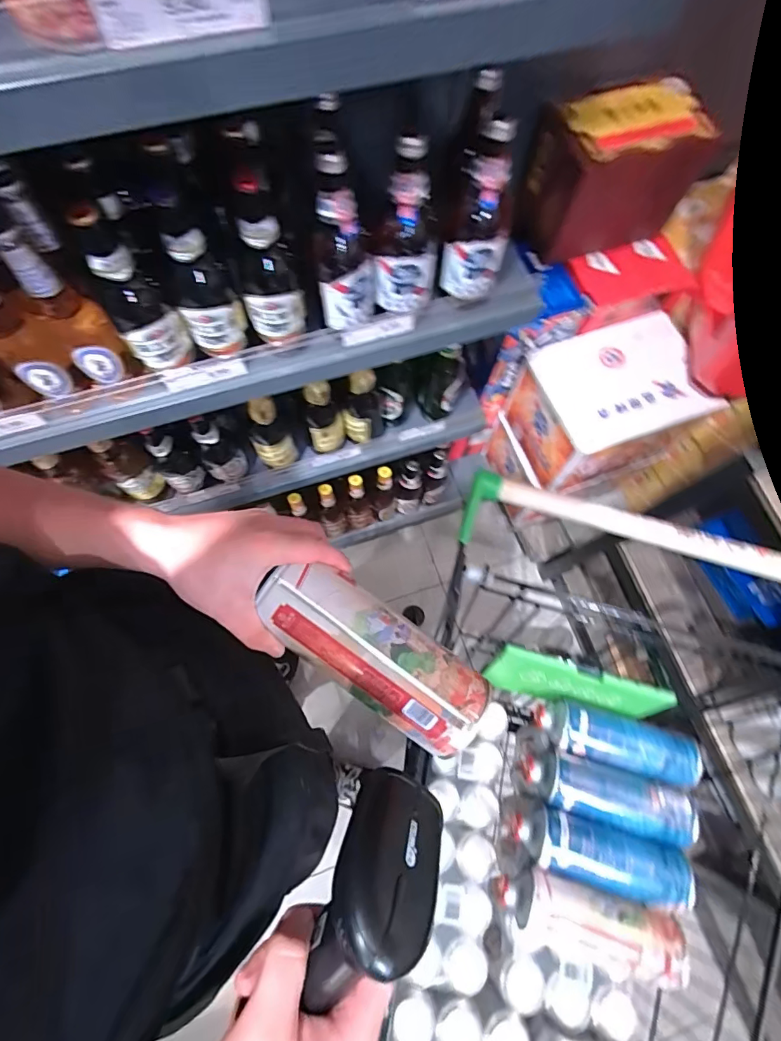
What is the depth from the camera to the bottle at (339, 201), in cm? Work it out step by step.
Edge pixels: (319, 95), (354, 328)
Real span parallel to the image plane ≈ 26.5 cm
Apparent span = √((354 − 319)² + (328 − 95)²) = 236 px
Focal length ≈ 470 px
Distance = focal length × real span ÷ apparent span = 470 × 26.5 ÷ 236 = 52.8 cm
